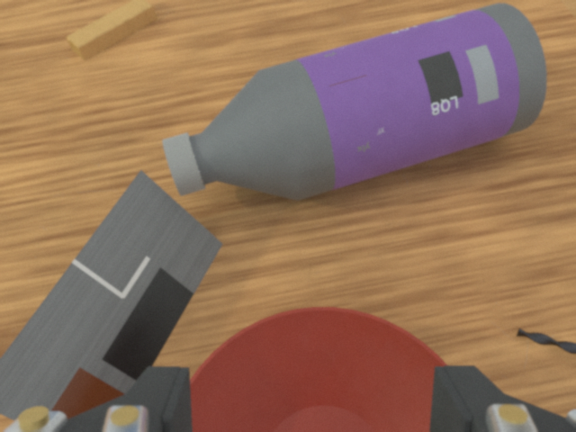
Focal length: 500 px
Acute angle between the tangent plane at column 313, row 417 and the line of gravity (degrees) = 90 degrees
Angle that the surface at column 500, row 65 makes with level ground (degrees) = 41 degrees
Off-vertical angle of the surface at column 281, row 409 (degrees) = 51 degrees
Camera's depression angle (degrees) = 55 degrees
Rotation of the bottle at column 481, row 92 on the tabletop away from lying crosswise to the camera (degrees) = 18 degrees
